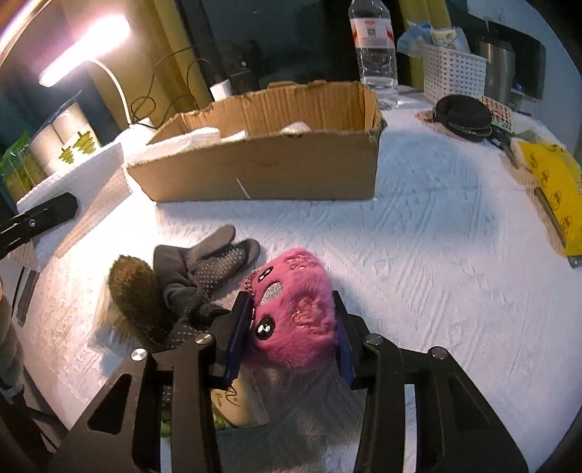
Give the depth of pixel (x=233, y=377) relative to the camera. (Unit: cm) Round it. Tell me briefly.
7 cm or so.
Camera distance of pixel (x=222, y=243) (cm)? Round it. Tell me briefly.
Looks like 16 cm.
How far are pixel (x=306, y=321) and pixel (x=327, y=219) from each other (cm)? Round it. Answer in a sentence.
They're about 10 cm apart.
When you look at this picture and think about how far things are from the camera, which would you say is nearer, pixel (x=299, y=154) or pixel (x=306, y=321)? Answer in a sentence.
Pixel (x=306, y=321) is in front.
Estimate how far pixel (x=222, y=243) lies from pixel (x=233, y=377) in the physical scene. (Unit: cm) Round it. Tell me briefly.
Estimated: 11 cm.
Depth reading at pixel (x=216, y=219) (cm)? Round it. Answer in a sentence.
The depth is 20 cm.
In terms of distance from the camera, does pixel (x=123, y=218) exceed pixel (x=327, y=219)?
Yes.
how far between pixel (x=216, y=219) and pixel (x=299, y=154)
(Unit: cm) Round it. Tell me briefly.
Just about 10 cm.
